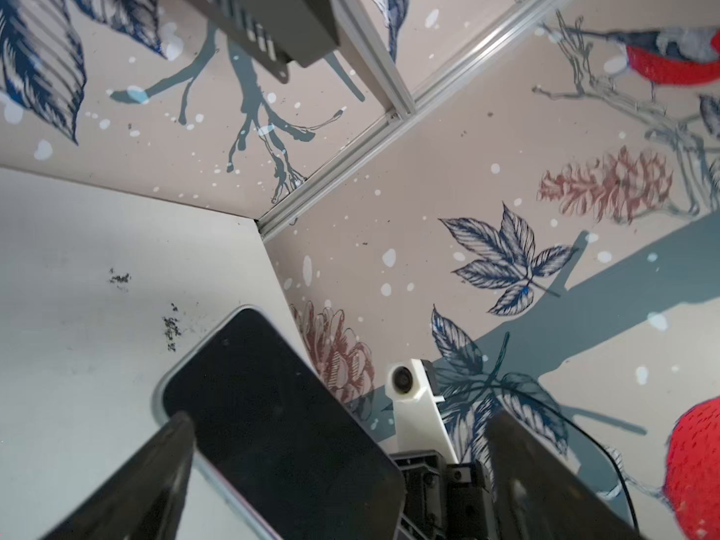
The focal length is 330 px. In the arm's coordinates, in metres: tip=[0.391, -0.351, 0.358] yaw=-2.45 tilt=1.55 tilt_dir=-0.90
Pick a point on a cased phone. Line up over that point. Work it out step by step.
Cased phone: at (278, 435)
Where the gripper would land: below the image
Gap right in the image ≈ 0.034 m
Gap up in the image ≈ 0.041 m
Image right, in the arm's axes = (cos(yaw), sin(yaw)) = (cos(-2.45), sin(-2.45)) = (-0.770, -0.638)
Image up, in the arm's axes = (-sin(yaw), cos(yaw)) = (0.638, -0.770)
Move = gap right × image right + gap up × image up = 0.034 × (-0.770, -0.638) + 0.041 × (0.638, -0.770) = (0.000, -0.053) m
Target = tip + move = (0.391, -0.351) + (0.000, -0.053) = (0.391, -0.404) m
Distance to move = √(0.000² + (-0.053)²) = 0.053 m
Lined up before the move (within 0.02 m)? 0.053 ≥ 0.02, so no
